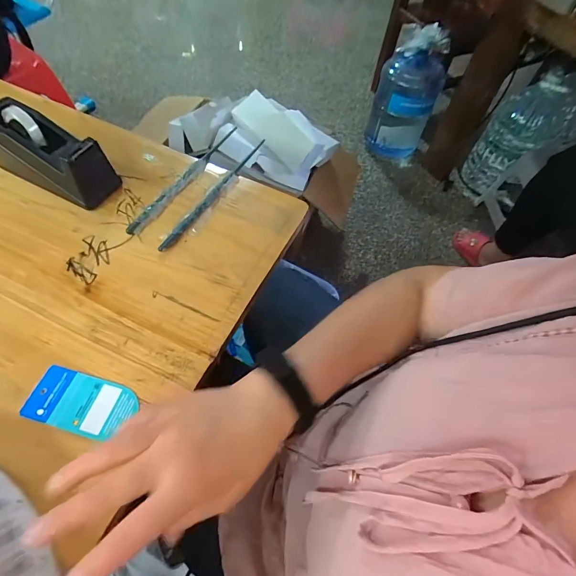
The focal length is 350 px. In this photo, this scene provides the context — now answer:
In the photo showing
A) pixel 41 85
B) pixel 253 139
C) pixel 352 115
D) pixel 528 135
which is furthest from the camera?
pixel 352 115

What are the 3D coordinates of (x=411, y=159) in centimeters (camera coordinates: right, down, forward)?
(58.1, -60.6, 166.4)

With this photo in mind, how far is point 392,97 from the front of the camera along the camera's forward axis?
4.879ft

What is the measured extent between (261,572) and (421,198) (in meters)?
1.519

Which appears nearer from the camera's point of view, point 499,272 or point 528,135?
point 499,272

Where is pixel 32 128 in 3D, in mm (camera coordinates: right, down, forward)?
(-286, -179, 396)

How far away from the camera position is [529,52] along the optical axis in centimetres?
123.4

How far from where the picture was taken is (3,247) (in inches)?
15.22

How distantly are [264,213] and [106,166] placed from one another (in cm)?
19.6

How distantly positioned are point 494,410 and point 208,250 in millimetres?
312

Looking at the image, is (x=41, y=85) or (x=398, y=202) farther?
(x=398, y=202)

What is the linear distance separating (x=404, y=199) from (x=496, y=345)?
1.417 metres

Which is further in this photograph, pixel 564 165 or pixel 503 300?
pixel 564 165

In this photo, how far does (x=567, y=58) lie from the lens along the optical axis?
1.219 m

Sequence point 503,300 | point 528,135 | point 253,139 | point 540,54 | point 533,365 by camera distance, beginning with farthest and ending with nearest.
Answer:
1. point 528,135
2. point 540,54
3. point 253,139
4. point 503,300
5. point 533,365

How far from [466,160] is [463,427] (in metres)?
1.732

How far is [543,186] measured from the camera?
112.6 centimetres

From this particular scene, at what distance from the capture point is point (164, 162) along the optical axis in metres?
0.478

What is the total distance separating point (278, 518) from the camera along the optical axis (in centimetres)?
40.1

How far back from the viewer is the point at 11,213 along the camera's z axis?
0.413 m

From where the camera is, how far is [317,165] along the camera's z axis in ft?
3.473

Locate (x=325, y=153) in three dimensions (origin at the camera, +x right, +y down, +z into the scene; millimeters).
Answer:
(109, -392, 1027)

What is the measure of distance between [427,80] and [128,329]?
1.534 metres
